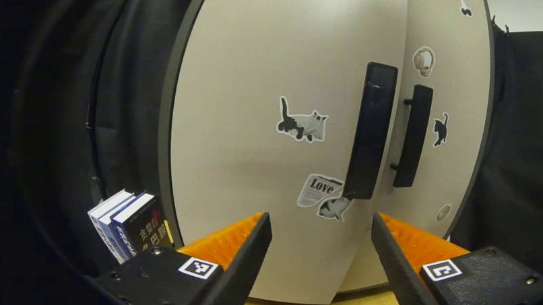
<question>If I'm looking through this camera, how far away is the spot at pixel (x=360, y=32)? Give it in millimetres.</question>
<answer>Depth: 180 millimetres.</answer>
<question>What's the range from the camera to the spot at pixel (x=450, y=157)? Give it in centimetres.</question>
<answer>About 25.2 centimetres.</answer>
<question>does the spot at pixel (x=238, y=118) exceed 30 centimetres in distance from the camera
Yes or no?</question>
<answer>no</answer>
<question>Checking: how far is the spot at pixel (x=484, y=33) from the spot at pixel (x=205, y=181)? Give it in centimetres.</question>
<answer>That's roughly 53.2 centimetres.</answer>
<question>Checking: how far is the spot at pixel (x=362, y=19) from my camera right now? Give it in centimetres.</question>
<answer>Approximately 17.4 centimetres.</answer>
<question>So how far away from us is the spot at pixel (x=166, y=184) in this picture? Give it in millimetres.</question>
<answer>About 263 millimetres from the camera.</answer>
